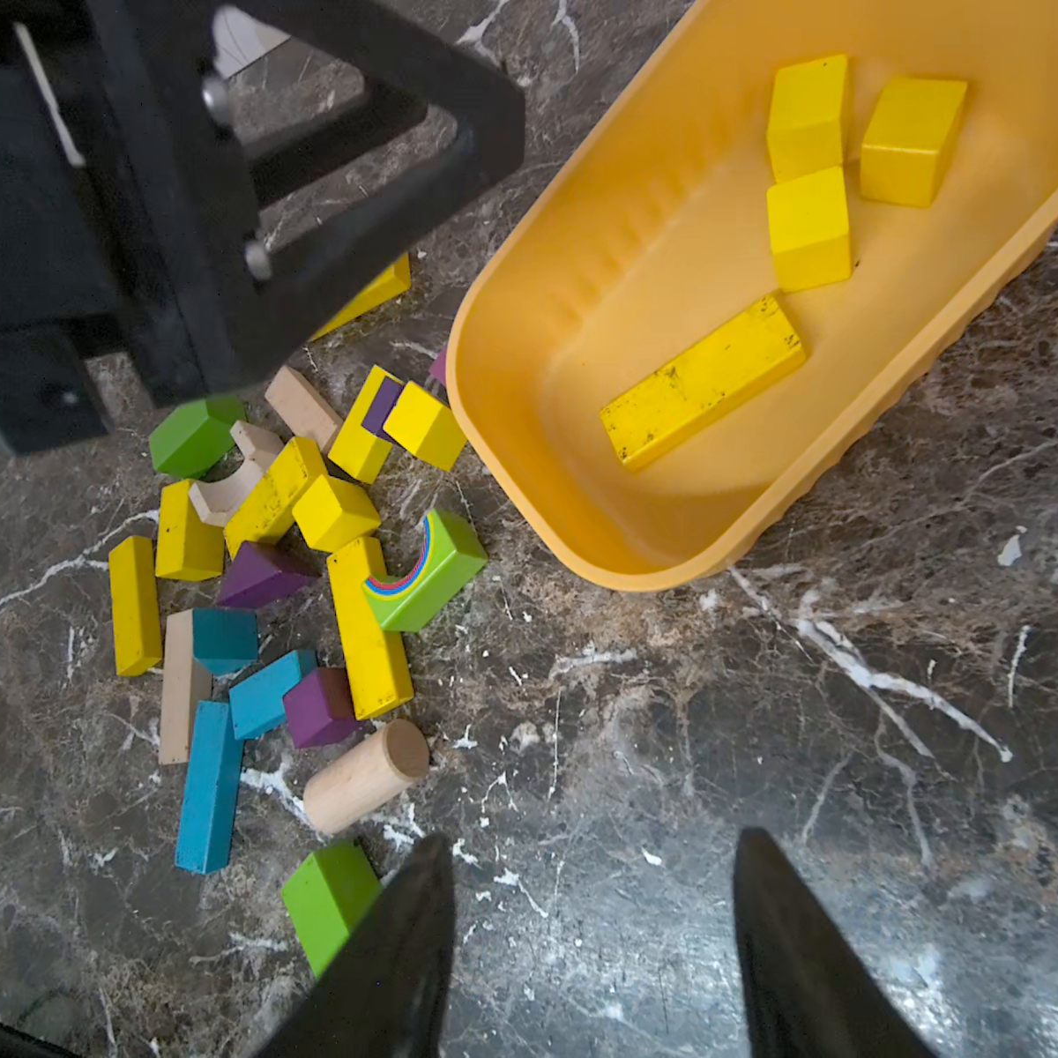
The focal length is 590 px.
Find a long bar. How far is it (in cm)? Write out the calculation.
Location: (368, 632)
Edge pixels: (352, 543), (387, 712)
Size in pixels = sqrt((387 - 352)**2 + (712 - 543)**2) = 173 px
True size ~ 9.1 cm
Depth = focal length * true size / size in pixels = 590 * 9.1 / 173 = 31.0 cm
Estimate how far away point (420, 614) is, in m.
0.314
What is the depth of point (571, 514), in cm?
25.7
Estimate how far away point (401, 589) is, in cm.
30.0
